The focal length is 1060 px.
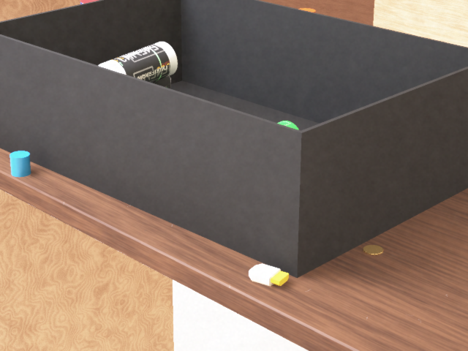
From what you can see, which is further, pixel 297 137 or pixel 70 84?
pixel 70 84

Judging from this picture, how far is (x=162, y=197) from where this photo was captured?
50.67 inches

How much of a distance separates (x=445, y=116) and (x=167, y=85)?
1.585ft

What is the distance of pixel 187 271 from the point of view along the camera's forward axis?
3.908 ft

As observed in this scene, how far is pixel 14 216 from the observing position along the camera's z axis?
193.7 centimetres

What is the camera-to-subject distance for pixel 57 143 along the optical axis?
4.634 feet

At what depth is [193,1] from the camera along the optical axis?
1.728m

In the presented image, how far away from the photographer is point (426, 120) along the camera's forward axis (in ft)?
4.166

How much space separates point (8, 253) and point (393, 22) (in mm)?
2040

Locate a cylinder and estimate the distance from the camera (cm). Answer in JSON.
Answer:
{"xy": [20, 164], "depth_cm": 141.2}

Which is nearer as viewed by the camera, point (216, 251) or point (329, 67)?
point (216, 251)

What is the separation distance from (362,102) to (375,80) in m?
0.043

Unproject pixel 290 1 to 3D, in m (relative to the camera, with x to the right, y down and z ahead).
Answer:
(0.261, -0.800, 4.873)

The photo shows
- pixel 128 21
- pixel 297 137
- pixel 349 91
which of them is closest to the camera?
pixel 297 137

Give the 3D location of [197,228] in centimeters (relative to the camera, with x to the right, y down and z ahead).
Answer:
(-4.3, 6.3, 125.7)

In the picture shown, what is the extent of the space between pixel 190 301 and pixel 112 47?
1131mm

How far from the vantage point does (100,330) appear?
7.143 feet

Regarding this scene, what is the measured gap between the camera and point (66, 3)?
6.181 ft
